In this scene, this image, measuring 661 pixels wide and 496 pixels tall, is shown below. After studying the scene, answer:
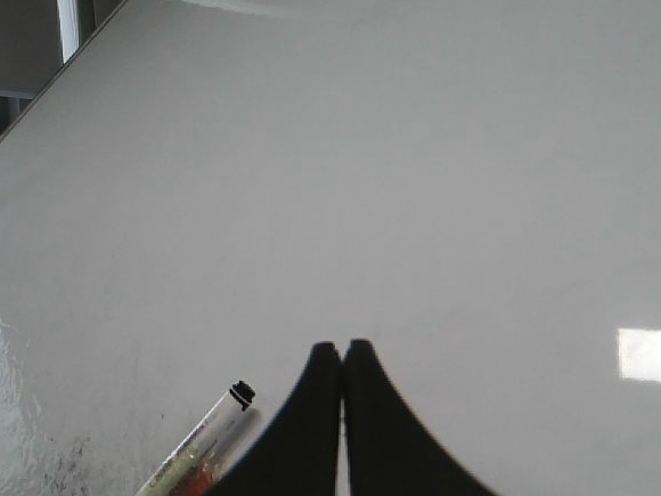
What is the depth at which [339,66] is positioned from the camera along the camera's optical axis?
0.522 meters

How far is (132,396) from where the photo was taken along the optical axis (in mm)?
409

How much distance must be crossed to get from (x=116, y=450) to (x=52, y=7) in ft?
4.558

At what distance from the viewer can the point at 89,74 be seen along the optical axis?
92.0cm

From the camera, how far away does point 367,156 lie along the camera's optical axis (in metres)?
0.423

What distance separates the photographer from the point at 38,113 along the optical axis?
932mm

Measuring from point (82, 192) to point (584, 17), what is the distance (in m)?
0.544

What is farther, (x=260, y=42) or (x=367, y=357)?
(x=260, y=42)

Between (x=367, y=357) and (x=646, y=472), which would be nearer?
(x=367, y=357)

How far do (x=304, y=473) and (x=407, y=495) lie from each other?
1.3cm

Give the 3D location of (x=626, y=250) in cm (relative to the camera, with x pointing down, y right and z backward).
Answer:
(0.1, 14.5, -27.2)

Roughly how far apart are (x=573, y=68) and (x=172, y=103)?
0.470 m

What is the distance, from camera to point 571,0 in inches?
15.77

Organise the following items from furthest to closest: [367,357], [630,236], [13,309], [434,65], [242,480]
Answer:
[13,309], [434,65], [630,236], [367,357], [242,480]

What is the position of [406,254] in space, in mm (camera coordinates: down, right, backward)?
(4, 47, -346)

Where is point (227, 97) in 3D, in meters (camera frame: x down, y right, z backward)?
(-0.164, -0.112, -0.607)

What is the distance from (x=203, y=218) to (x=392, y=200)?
190 mm

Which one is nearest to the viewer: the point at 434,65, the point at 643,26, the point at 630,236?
the point at 630,236

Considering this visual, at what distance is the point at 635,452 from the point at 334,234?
0.734 feet

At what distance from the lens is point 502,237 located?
315 millimetres

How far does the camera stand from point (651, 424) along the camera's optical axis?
8.99 inches

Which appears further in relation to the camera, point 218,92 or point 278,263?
point 218,92

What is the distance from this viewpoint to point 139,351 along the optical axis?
0.434 m
